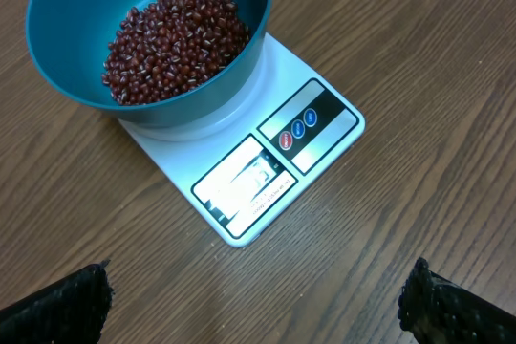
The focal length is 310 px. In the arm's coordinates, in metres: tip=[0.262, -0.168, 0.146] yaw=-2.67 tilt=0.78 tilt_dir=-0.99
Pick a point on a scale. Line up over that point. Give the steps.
Scale: at (245, 157)
Spot straight below the gripper: (280, 279)
Error right in the image ≈ -0.027 m
Error up in the image ≈ 0.092 m
Image right, in the arm's axes = (cos(yaw), sin(yaw)) = (cos(-2.67), sin(-2.67)) = (-0.891, -0.454)
Image up, in the arm's axes = (-sin(yaw), cos(yaw)) = (0.454, -0.891)
Move = error right × image right + error up × image up = -0.027 × (-0.891, -0.454) + 0.092 × (0.454, -0.891) = (0.066, -0.070) m
New position = tip + move = (0.262, -0.168) + (0.066, -0.070) = (0.328, -0.238) m
Distance to move = √(0.066² + (-0.070)²) = 0.096 m
Already lined up (within 0.02 m)? 0.096 ≥ 0.02, so no
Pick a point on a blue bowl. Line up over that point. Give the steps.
Blue bowl: at (73, 27)
Spot straight below the gripper: (280, 279)
Error right in the image ≈ -0.154 m
Error up in the image ≈ 0.180 m
Image right, in the arm's axes = (cos(yaw), sin(yaw)) = (cos(-2.67), sin(-2.67)) = (-0.891, -0.454)
Image up, in the arm's axes = (-sin(yaw), cos(yaw)) = (0.454, -0.891)
Move = error right × image right + error up × image up = -0.154 × (-0.891, -0.454) + 0.180 × (0.454, -0.891) = (0.219, -0.090) m
New position = tip + move = (0.262, -0.168) + (0.219, -0.090) = (0.481, -0.258) m
Distance to move = √(0.219² + (-0.090)²) = 0.237 m
Already lined up (within 0.02 m)? 0.237 ≥ 0.02, so no
